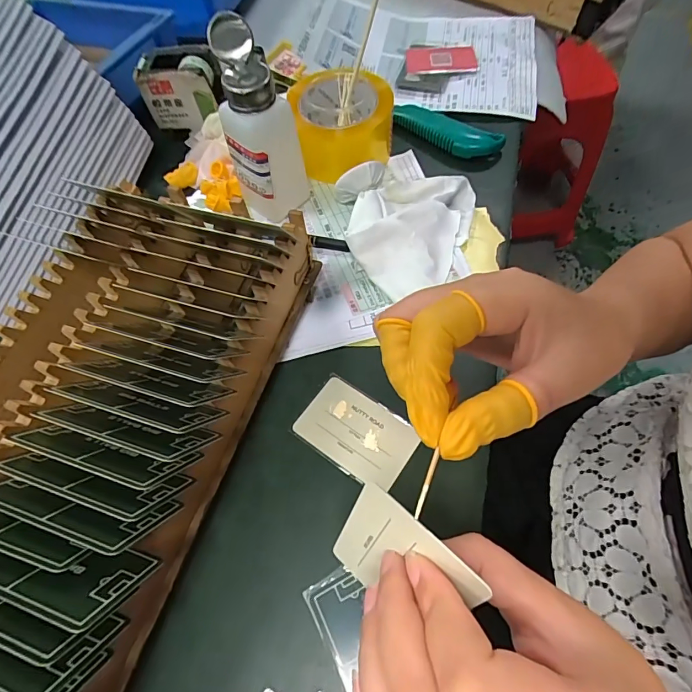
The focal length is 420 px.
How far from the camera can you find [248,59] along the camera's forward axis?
329 mm

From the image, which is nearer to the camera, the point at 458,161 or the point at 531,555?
the point at 531,555

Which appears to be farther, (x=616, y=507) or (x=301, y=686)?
(x=616, y=507)

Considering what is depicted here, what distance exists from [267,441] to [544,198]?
48.94 inches

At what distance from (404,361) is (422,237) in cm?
23.0

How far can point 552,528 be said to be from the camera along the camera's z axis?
1.214 ft

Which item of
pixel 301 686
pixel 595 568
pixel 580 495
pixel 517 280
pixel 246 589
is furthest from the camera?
pixel 580 495

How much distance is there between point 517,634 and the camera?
0.510 feet

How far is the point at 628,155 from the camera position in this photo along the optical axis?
145.4cm

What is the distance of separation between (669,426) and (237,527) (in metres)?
0.363

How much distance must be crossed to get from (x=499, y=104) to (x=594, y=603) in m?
0.499

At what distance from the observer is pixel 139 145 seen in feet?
1.434

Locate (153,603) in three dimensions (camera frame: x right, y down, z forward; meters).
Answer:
(-0.114, 0.152, 0.246)

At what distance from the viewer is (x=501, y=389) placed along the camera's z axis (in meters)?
0.168

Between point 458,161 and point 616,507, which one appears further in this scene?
point 458,161

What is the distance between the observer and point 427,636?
0.128 metres

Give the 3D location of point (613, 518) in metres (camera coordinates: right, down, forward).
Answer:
(0.214, 0.138, 0.332)

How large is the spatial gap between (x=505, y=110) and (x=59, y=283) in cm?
47.9

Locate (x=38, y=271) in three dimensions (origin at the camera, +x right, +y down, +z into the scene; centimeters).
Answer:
(-22.3, -5.4, 30.2)

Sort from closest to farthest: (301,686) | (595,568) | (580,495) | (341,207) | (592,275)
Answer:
(301,686) < (595,568) < (580,495) < (341,207) < (592,275)

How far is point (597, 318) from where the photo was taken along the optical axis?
0.617 ft

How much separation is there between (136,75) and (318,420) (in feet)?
1.316

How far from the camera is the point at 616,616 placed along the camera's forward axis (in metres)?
0.308
